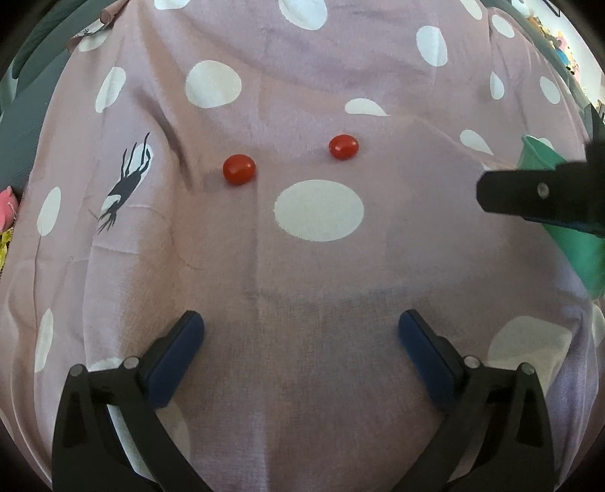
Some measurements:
What's the range from the camera to pixel 162,112? No need to be exact.
=> 167mm
In this picture, how far from the camera is pixel 232,120? No need to be exact.
=> 203mm
Which of the two, pixel 477,294 or pixel 304,403, is further from the camera?
=> Pixel 477,294
What is the distance between pixel 304,403 and pixel 324,196, measured point to point? No need to be exact.
=> 146mm
If I'm looking through this camera, how far away is pixel 324,196? No need to be exact.
=> 182mm
What's the camera depth reading for pixel 302,280? No need to be exact.
=> 132mm
Estimate the distance between the camera and pixel 492,226. No need to be exact.
=> 145mm
I want to know how far pixel 492,226 is from pixel 477,294. No need to be exact.
=> 73mm
